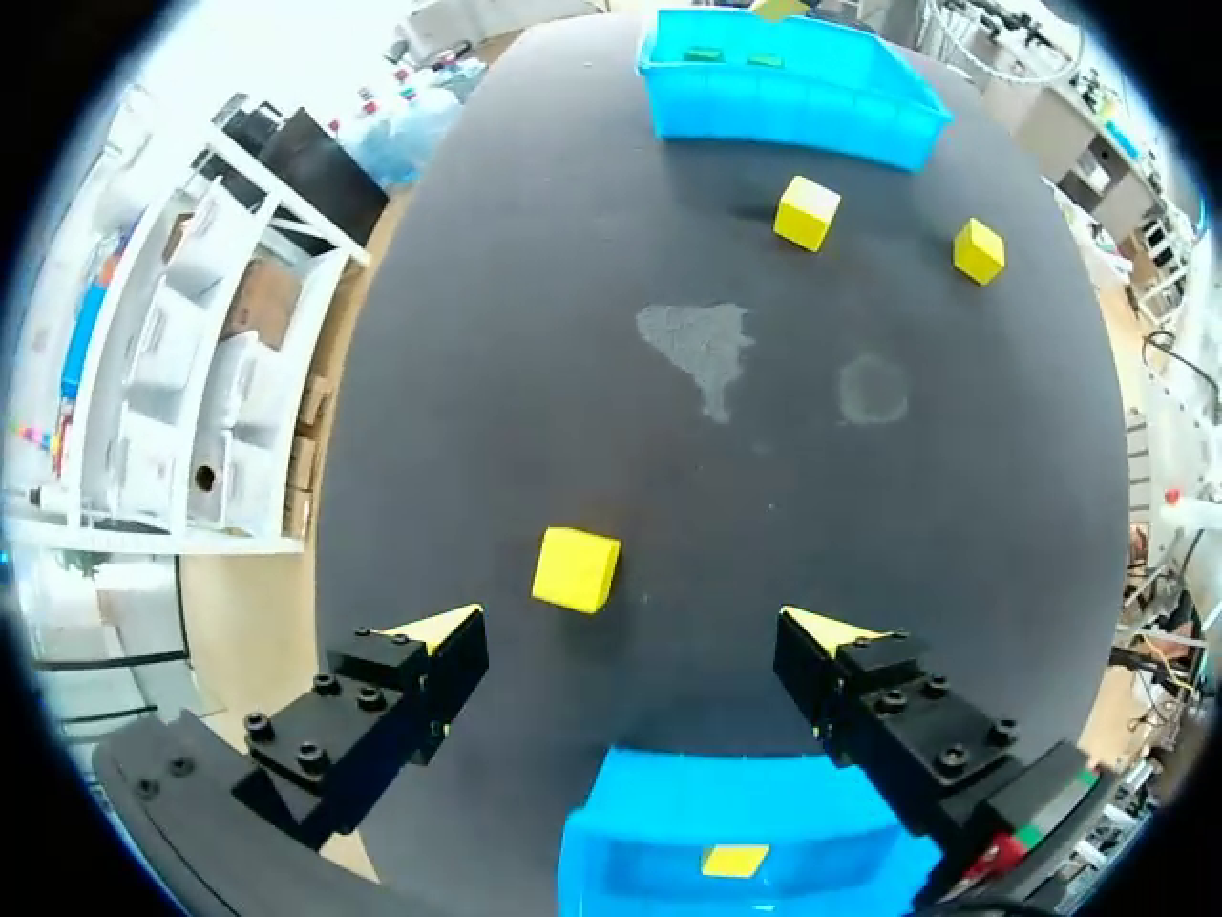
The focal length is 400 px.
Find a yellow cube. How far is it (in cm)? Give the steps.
Position in the image: (575, 572)
Endpoints: (566, 606), (584, 531)
Span in pixels = sqrt((584 - 566)**2 + (606 - 531)**2) = 77 px
Real span ~ 3.4 cm
Distance from the camera = focal length * real span / span in pixels = 400 * 3.4 / 77 = 17.7 cm
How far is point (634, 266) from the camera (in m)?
0.216
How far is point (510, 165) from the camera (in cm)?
24.8
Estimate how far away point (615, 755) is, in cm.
17.1
